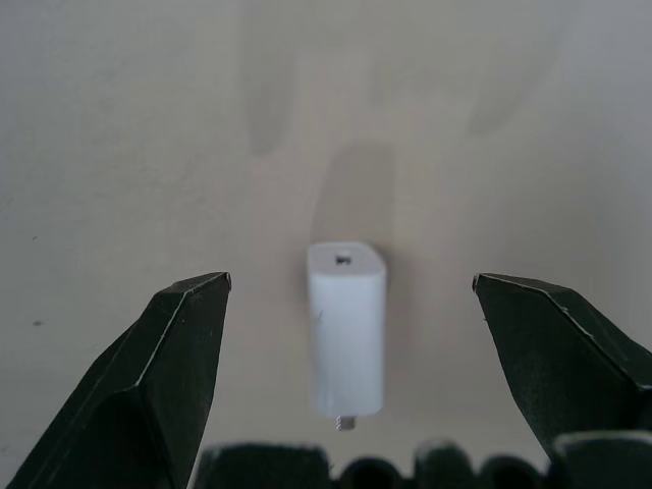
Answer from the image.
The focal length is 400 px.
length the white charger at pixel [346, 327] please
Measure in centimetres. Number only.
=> 6.3
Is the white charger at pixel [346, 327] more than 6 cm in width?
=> Nope.
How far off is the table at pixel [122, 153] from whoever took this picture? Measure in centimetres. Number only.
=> 14.1
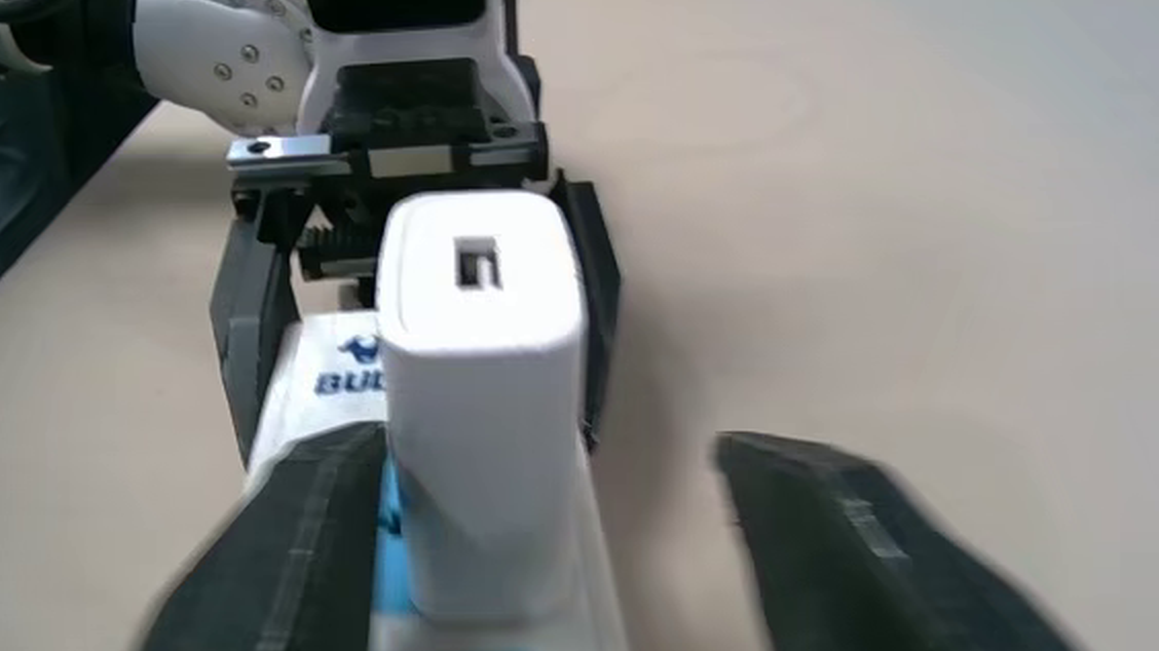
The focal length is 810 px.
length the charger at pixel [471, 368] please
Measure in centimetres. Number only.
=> 6.4
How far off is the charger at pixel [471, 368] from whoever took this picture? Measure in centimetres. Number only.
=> 9.6
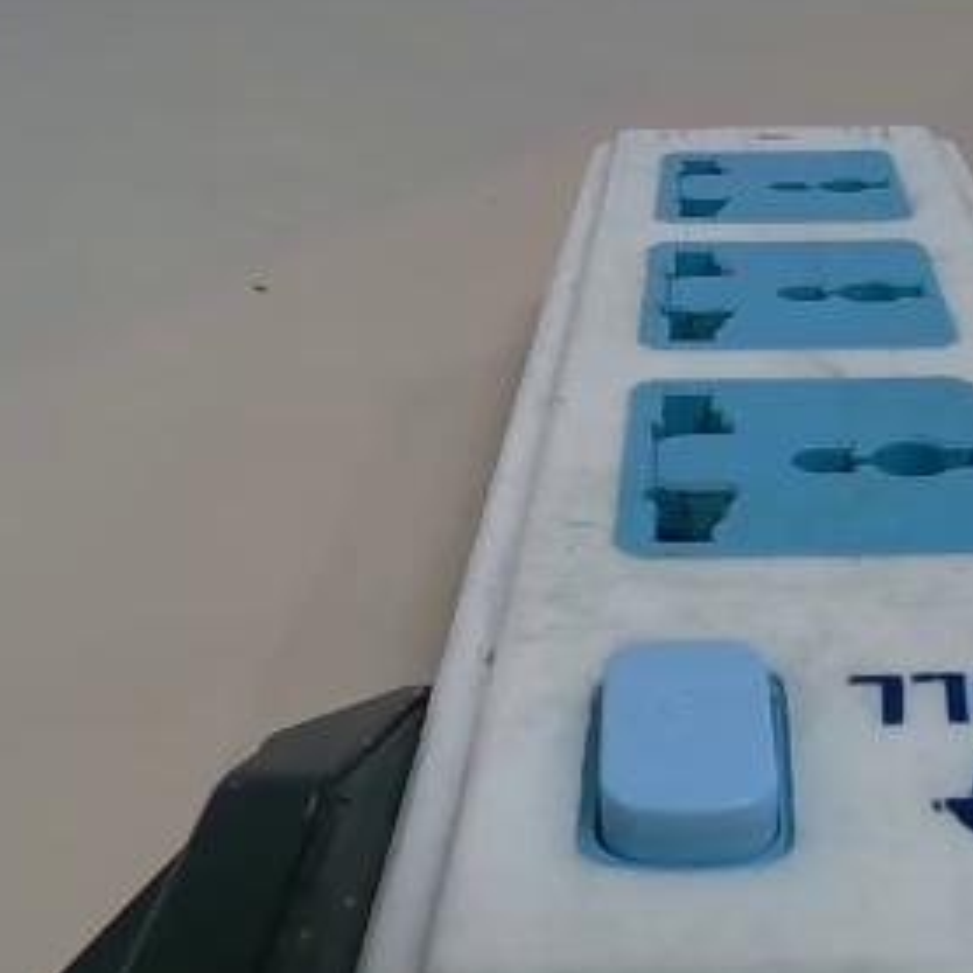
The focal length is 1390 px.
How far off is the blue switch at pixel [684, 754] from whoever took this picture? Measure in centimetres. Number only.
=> 8.1
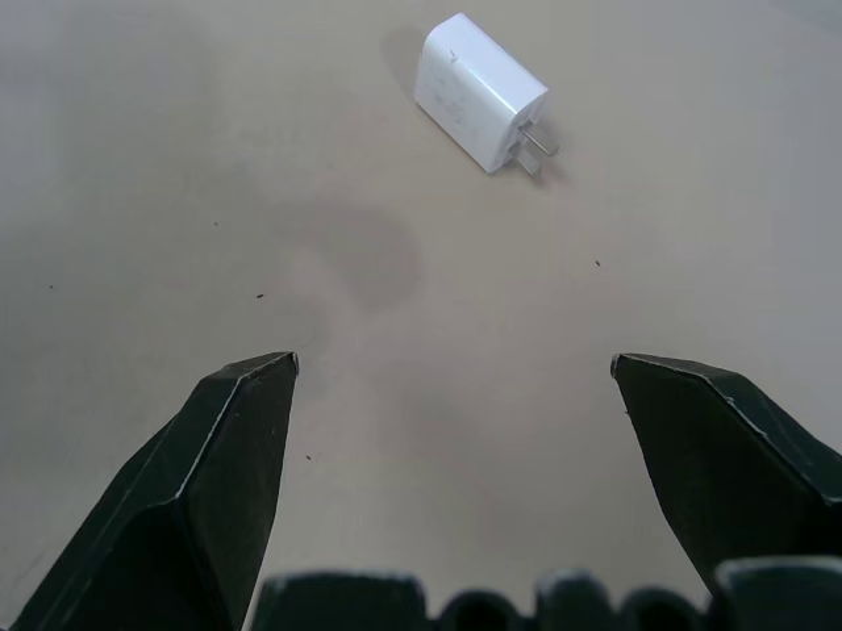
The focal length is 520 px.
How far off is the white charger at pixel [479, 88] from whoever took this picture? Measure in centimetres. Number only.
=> 19.1
